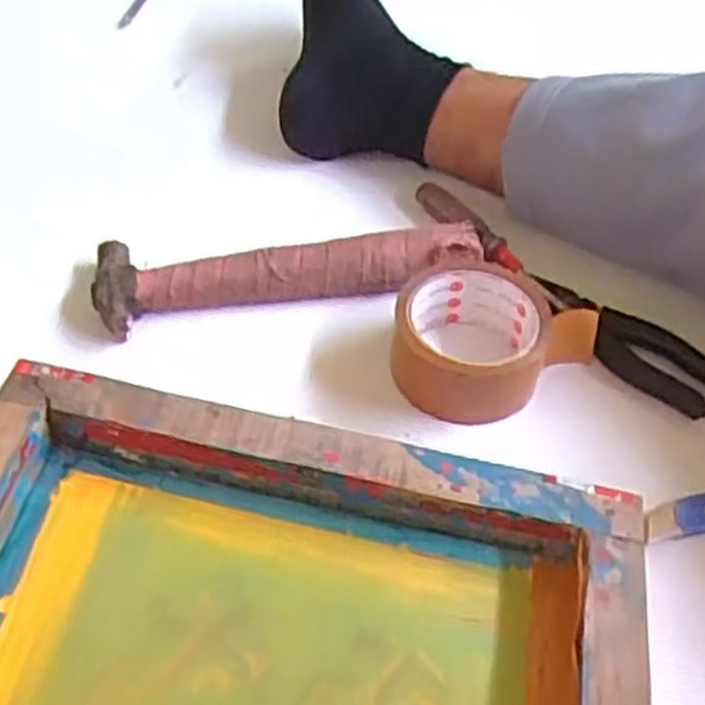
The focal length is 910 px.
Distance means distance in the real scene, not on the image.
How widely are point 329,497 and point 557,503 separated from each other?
12.1cm

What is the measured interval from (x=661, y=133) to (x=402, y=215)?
0.662 ft

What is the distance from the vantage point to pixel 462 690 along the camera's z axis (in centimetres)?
44.9

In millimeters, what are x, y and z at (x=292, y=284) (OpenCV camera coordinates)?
(-40, -45, 602)

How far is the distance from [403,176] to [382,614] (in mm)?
332

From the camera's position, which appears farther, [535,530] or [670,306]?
[670,306]

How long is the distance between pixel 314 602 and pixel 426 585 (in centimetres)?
6.0

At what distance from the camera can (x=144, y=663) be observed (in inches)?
17.58

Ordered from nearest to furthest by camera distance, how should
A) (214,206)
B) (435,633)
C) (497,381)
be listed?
(435,633) → (497,381) → (214,206)

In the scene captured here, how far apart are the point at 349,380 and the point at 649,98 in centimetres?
25.6

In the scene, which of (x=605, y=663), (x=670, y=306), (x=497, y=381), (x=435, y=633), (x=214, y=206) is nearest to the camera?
(x=605, y=663)

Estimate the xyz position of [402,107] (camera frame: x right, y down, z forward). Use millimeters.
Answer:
(40, -199, 739)

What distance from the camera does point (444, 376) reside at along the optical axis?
535 millimetres

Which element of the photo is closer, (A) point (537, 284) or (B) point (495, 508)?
(B) point (495, 508)

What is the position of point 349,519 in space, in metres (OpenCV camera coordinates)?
(-0.002, 0.092, 0.510)

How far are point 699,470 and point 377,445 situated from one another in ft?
0.781

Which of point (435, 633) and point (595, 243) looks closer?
point (435, 633)

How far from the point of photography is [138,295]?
59.0 cm

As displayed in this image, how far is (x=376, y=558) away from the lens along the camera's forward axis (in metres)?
0.495

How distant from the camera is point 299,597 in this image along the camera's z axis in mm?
474

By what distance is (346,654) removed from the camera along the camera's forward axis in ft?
1.503

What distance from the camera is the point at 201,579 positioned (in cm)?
47.5

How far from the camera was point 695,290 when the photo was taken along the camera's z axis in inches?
23.10
